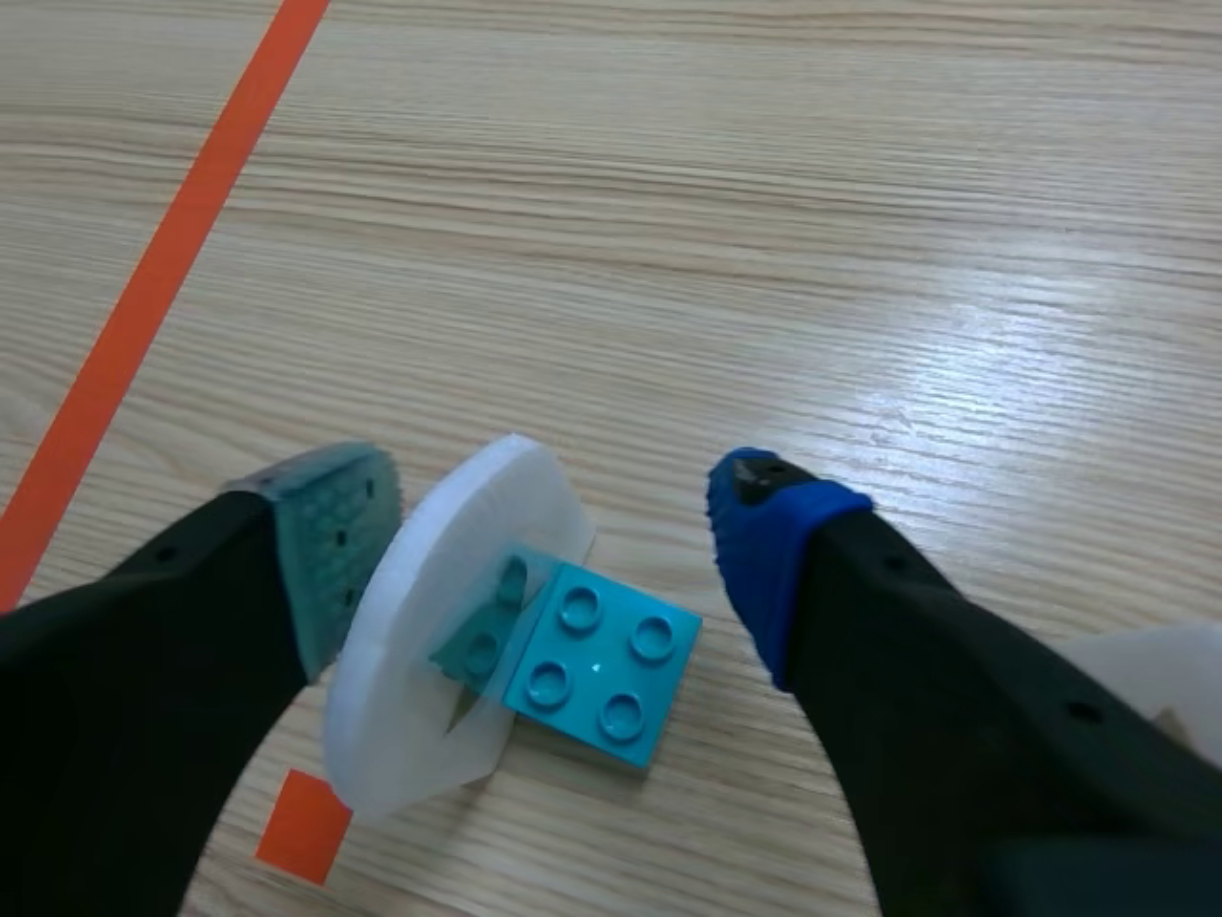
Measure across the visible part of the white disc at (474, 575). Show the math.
Physical span ≈ 6.5 cm
Endpoints: (371, 814), (533, 441)
Span in the image = √((533 − 371)² + (814 − 441)²) = 407 px
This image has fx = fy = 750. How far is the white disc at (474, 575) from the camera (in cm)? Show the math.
Distance from the camera = focal length × physical span / span in the image = 750 × 6.5 / 407 = 12.0 cm
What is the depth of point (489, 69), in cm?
24.6
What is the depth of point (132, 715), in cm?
8.0
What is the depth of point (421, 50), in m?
0.25
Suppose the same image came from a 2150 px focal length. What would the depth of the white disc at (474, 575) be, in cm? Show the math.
Distance from the camera = focal length × physical span / span in the image = 2150 × 6.5 / 407 = 34.3 cm
